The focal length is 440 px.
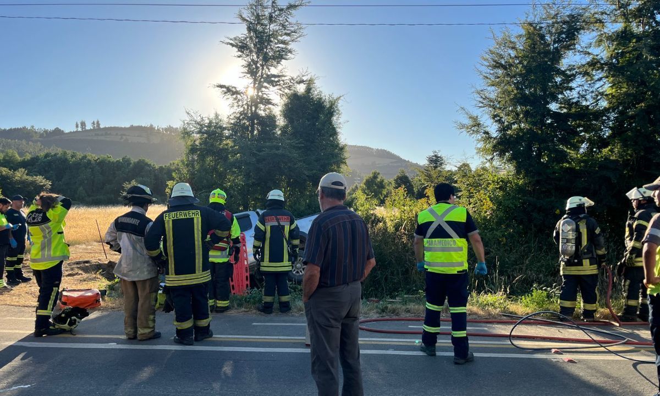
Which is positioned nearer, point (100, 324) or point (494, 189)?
point (100, 324)

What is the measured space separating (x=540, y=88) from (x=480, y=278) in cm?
702

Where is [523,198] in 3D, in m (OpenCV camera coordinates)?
(6.04, 0.02, 13.59)

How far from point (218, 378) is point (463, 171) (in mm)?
12593

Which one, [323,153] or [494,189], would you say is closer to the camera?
[494,189]

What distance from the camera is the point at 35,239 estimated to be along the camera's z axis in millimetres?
5816

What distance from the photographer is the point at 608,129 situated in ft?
45.2

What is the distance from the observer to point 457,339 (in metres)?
4.72

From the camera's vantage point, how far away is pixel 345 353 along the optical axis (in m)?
3.45

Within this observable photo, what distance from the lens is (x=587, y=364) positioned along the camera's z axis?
470 cm

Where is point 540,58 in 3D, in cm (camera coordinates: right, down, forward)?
(669, -442, 1384)

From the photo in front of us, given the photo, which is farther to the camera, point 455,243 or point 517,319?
point 517,319

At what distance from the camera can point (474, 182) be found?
14758mm

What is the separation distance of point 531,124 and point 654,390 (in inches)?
432

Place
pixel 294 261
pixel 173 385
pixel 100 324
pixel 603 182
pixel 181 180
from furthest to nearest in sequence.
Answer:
1. pixel 181 180
2. pixel 603 182
3. pixel 294 261
4. pixel 100 324
5. pixel 173 385

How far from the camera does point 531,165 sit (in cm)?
1371

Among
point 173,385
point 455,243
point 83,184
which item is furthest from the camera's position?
point 83,184

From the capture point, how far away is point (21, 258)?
408 inches

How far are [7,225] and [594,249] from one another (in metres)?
11.3

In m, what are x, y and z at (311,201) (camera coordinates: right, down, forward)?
(-0.74, 0.15, 16.95)

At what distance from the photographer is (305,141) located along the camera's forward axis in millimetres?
18484

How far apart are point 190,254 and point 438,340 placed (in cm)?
331

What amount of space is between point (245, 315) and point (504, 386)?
4.11m
